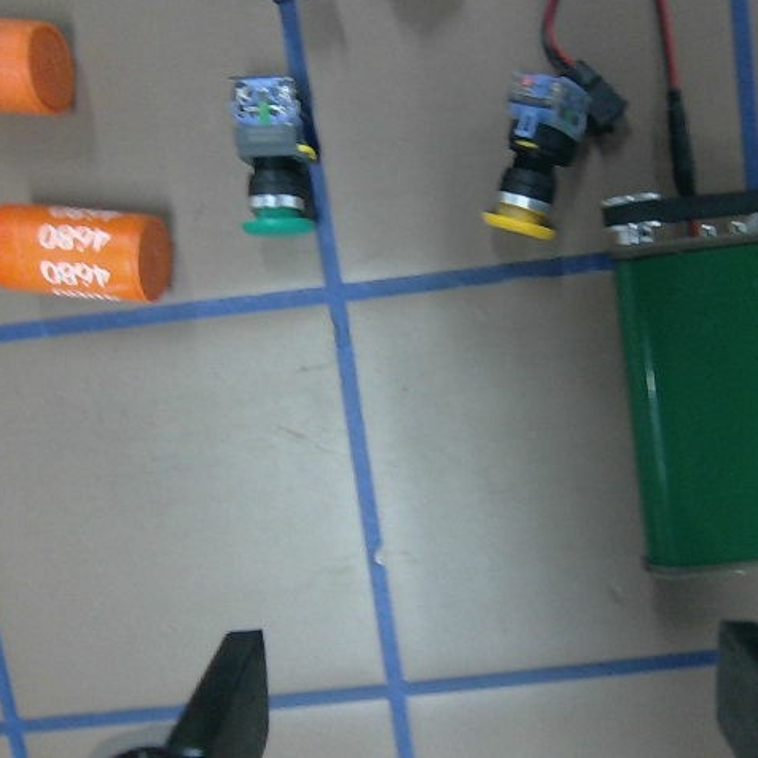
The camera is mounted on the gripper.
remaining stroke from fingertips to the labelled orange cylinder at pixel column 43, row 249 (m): 0.224
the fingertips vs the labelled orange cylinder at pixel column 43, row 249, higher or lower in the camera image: lower
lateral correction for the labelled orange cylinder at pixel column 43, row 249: left
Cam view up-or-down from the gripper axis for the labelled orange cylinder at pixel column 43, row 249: up
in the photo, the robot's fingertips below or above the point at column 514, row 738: above
